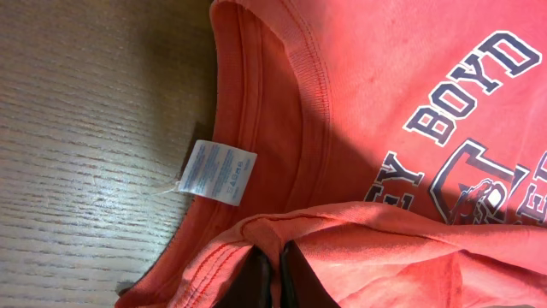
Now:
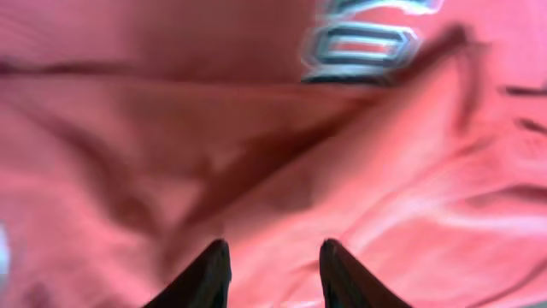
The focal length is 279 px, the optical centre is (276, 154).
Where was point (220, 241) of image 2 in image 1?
on the gripper
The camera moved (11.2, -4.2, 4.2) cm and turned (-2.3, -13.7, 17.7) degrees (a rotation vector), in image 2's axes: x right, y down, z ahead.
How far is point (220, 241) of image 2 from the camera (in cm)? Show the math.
In image 1: it moves with the camera, so can't triangulate
Depth by eye ~ 8.8 cm
